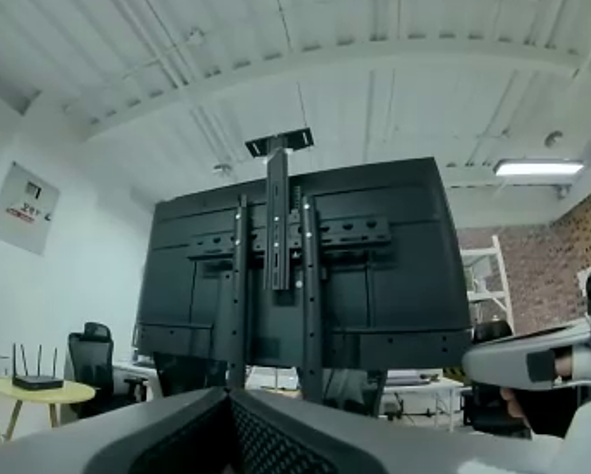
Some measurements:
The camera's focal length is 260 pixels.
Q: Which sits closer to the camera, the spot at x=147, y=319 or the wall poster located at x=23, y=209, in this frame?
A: spot at x=147, y=319
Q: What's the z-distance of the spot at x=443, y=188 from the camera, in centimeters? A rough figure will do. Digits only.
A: 88
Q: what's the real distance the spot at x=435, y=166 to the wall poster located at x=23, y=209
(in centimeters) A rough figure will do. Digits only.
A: 238
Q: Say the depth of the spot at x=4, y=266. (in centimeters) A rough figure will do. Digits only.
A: 100
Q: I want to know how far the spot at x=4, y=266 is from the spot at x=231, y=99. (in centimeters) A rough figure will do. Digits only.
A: 213
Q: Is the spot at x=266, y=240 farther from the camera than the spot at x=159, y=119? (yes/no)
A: No
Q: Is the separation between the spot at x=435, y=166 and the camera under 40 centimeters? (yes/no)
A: No
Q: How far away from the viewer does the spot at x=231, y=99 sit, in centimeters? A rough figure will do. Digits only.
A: 198
